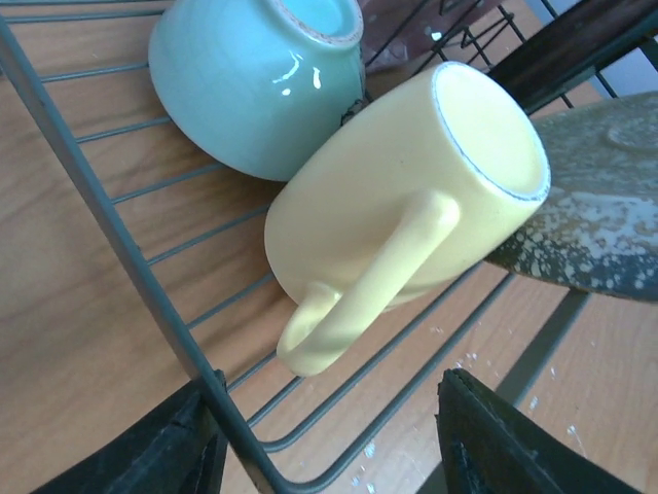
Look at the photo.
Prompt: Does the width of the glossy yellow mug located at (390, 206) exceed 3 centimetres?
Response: Yes.

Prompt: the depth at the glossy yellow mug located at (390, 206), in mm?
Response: Close to 122 millimetres.

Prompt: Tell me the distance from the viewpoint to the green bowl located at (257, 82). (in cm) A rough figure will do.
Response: Its depth is about 17 centimetres.

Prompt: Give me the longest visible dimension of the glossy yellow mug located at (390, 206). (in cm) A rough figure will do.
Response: Roughly 11 centimetres.

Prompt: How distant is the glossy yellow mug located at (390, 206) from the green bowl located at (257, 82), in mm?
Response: Best guess: 86 millimetres.

